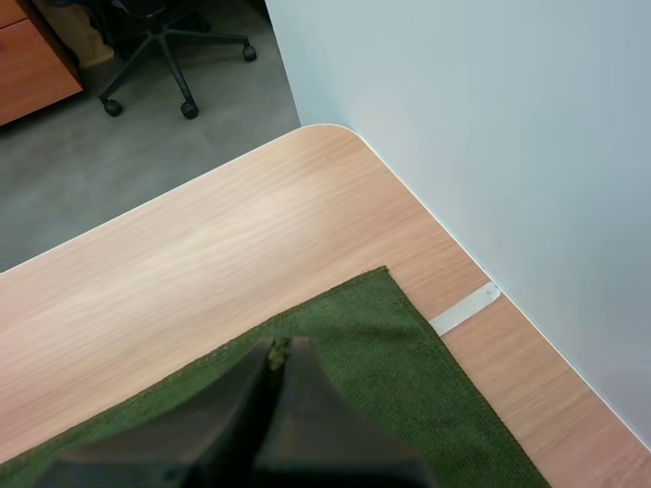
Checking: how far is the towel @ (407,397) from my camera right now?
9.0 in.
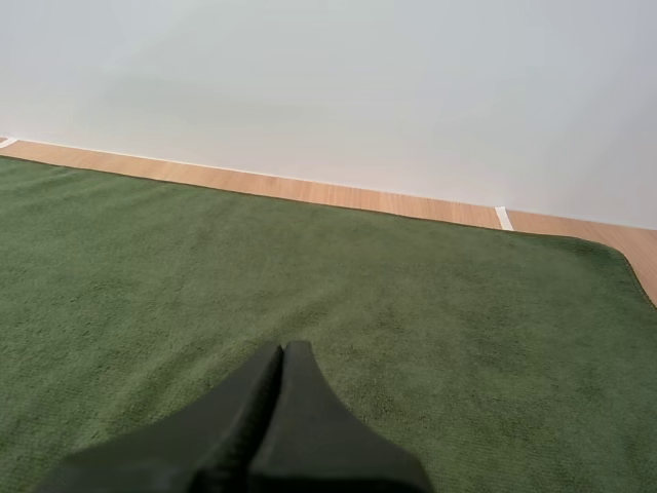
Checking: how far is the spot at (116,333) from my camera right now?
10.6 in.
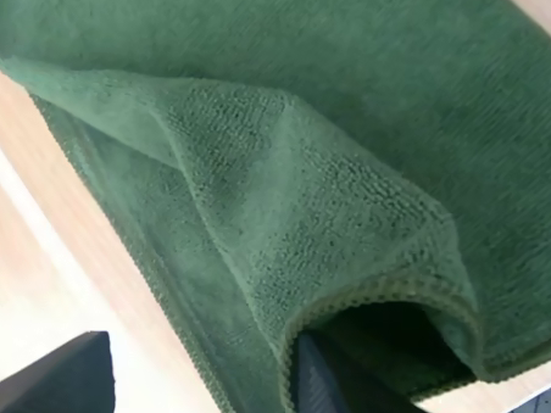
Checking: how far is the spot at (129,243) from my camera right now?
9.5 in.
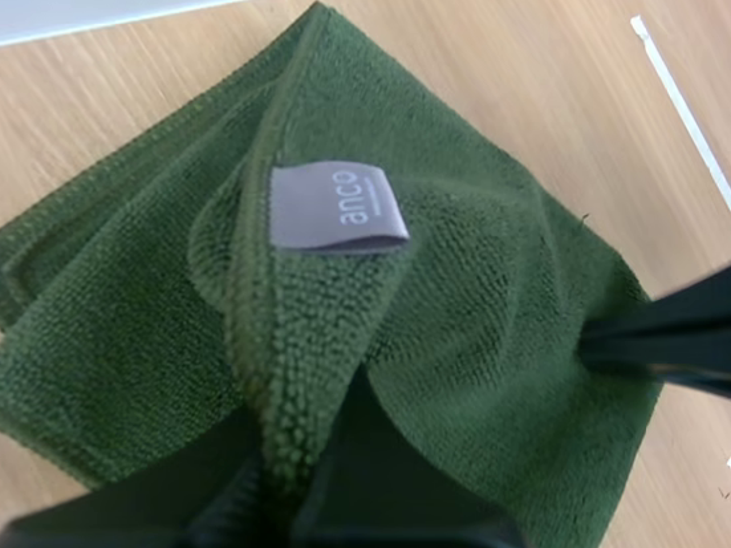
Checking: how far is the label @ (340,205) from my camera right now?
4.4 in.
